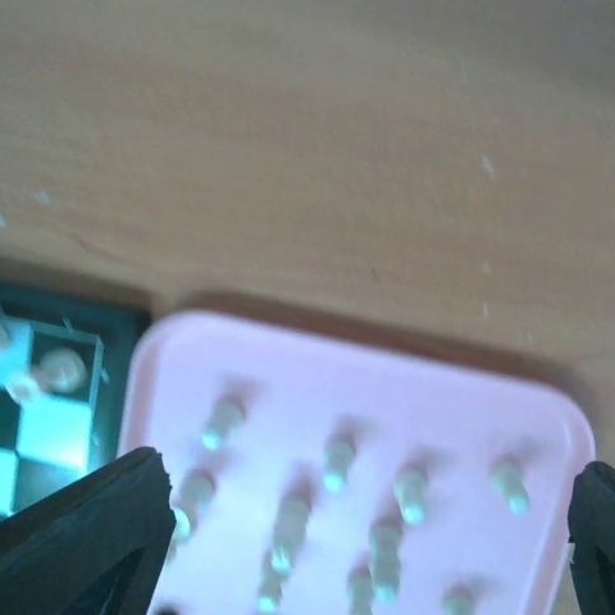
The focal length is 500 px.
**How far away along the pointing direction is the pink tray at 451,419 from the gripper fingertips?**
around 4.9 in

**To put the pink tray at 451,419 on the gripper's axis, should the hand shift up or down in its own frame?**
down

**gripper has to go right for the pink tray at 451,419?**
yes

